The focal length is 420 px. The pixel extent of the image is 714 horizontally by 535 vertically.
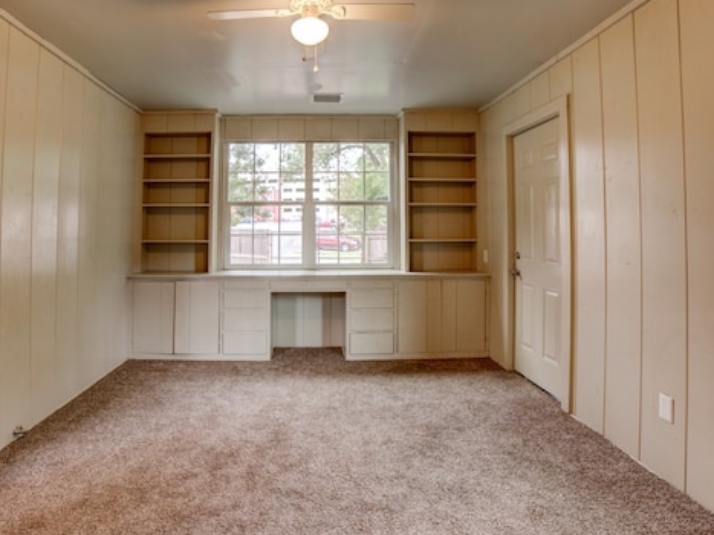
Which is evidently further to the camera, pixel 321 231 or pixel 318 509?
pixel 321 231

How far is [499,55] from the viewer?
2915 mm

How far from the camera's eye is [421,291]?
13.3 ft

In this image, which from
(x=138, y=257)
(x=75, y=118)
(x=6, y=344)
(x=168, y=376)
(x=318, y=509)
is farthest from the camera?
(x=138, y=257)

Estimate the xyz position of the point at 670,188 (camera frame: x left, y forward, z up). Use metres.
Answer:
(-1.49, 2.05, 0.38)

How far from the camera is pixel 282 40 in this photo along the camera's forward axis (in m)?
2.62

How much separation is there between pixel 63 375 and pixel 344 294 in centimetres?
243

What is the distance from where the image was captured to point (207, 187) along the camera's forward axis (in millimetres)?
4250

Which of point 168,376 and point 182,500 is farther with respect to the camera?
point 168,376

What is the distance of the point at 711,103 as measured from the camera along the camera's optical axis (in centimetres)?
183

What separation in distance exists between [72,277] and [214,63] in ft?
6.12

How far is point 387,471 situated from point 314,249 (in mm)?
2688

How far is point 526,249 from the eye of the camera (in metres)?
3.55

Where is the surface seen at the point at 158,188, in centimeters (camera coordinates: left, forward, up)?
(209, 424, 83)

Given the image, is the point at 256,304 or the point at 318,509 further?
the point at 256,304

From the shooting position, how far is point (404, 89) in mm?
3570

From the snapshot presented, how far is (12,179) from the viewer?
2.28m

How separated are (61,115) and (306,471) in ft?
9.23

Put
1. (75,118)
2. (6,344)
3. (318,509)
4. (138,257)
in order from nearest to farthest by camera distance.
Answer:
1. (318,509)
2. (6,344)
3. (75,118)
4. (138,257)

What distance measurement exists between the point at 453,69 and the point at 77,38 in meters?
2.59

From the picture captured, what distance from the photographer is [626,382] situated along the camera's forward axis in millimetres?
2382

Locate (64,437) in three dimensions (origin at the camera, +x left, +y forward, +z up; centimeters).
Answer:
(172, 239, -100)

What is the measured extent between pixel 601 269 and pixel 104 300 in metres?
3.69
